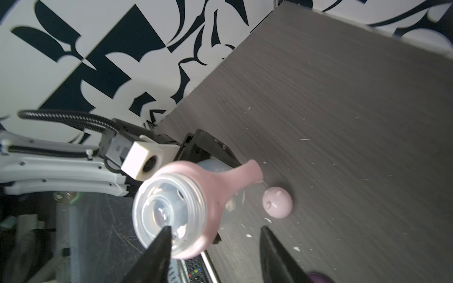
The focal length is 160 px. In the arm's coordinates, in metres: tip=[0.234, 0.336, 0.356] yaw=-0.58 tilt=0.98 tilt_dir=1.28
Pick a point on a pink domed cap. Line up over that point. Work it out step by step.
Pink domed cap: pixel (277, 201)
Where the gripper would land: (275, 228)
Gap right in the image ≈ 0.016 m
Gap up in the image ≈ 0.050 m
Image right, in the arm's axes = (cos(yaw), sin(yaw)) = (cos(-0.58), sin(-0.58)) = (0.836, -0.548)
Image up, in the arm's axes = (-sin(yaw), cos(yaw)) = (0.548, 0.836)
Move = gap right × image right + gap up × image up = 0.016 × (0.836, -0.548) + 0.050 × (0.548, 0.836) = (0.041, 0.033) m
New position = tip + move = (0.234, 0.336) + (0.041, 0.033) = (0.275, 0.369) m
Distance to move = √(0.041² + 0.033²) = 0.053 m
Lined up before the move (within 0.02 m)? 0.053 ≥ 0.02, so no
